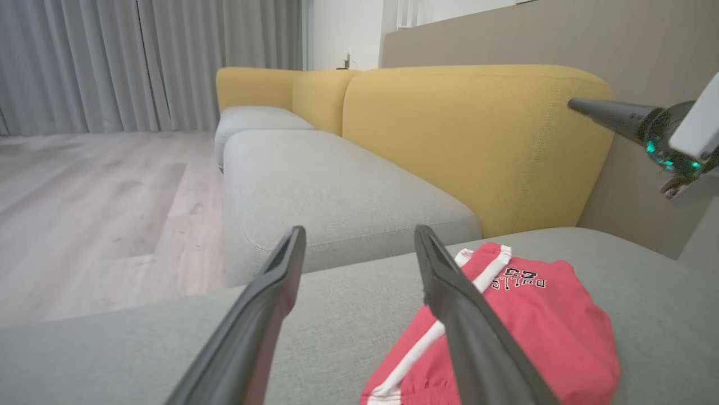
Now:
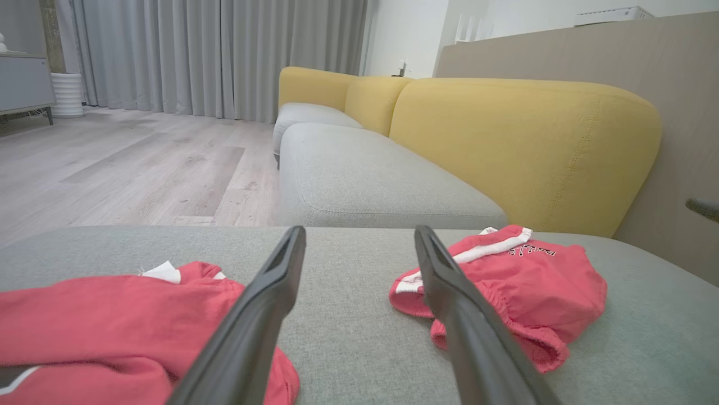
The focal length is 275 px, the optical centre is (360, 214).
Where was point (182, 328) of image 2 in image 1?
out of view
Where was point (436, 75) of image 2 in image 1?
[382, 65]
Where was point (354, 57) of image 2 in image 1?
[295, 50]
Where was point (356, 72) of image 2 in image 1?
[299, 65]
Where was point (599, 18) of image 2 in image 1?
out of view
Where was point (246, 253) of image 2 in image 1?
[155, 369]
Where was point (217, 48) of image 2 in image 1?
[141, 54]
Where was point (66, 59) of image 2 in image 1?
out of view
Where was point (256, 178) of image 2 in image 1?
[202, 197]
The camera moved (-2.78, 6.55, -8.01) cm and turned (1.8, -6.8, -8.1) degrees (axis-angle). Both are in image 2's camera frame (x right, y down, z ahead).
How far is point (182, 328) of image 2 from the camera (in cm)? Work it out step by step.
In image 1: out of view, so can't triangulate
Depth ≈ 16.4 cm
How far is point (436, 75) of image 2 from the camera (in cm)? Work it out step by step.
In image 1: (382, 65)
Lens distortion: small
With the camera's turn undone = (382, 65) rotated by (-1.8, 6.8, 8.1) degrees = (435, 80)
Shift in y = 80 - 75 = 5 px, too small to triangulate
Depth ≈ 175.4 cm
